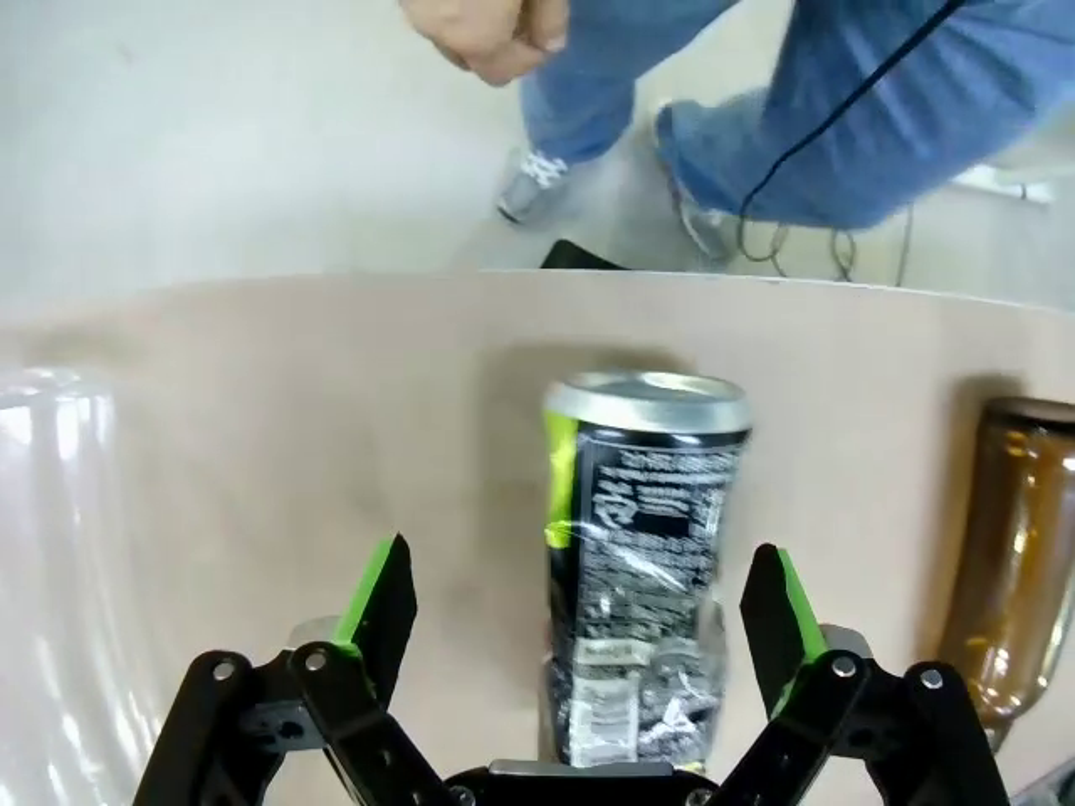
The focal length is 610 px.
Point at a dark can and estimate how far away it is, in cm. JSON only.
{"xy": [649, 554], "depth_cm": 12.6}
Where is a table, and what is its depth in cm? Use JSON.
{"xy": [251, 420], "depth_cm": 15.9}
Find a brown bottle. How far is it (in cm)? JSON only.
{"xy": [1006, 554], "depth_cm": 16.1}
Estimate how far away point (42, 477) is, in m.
0.153
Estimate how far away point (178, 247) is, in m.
0.798
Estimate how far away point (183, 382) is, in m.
0.154
